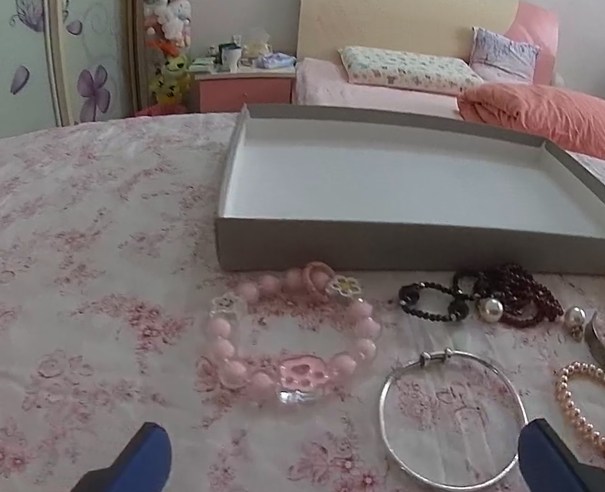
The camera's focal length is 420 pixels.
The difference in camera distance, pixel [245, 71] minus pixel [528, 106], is 73.5 cm.
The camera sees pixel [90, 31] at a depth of 144.7 cm.
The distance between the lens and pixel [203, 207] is 28.9 cm.
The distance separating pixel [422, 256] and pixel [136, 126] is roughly 35.6 cm.
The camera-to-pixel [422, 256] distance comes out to 23.0 cm.
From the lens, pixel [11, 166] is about 36.7 cm away.
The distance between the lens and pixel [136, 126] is 43.4 cm.
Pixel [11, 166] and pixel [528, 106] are 126.8 cm apart.
